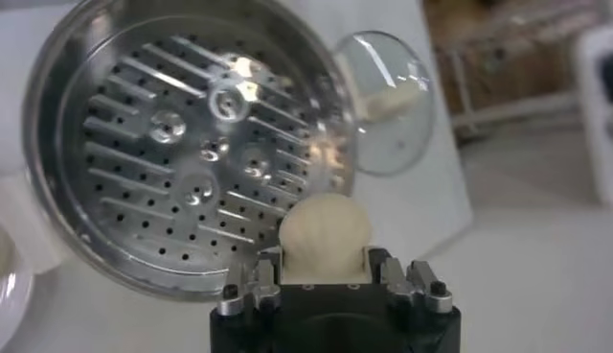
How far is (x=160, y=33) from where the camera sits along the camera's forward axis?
330 mm

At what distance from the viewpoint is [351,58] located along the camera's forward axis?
61.5 cm

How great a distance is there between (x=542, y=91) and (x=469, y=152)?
1259 mm

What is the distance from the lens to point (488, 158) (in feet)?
3.960

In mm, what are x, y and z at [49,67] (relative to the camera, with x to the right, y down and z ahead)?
(-198, -87, 238)

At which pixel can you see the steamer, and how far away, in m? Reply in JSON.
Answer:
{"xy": [42, 115], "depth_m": 0.245}

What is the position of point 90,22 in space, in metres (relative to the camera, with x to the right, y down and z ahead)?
(-0.179, -0.131, 0.256)

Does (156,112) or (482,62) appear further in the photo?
(482,62)

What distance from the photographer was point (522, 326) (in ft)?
1.514

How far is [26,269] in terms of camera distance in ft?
1.252

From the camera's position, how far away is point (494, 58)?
191.4cm

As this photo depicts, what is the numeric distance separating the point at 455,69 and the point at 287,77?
1.725 m

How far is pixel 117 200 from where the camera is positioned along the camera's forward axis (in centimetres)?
31.5

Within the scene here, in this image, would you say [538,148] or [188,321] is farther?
[538,148]

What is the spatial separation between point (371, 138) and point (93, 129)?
46.4 centimetres

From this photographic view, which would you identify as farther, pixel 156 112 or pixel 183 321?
pixel 183 321

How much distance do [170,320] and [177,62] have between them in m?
0.370

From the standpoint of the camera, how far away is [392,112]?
627 mm
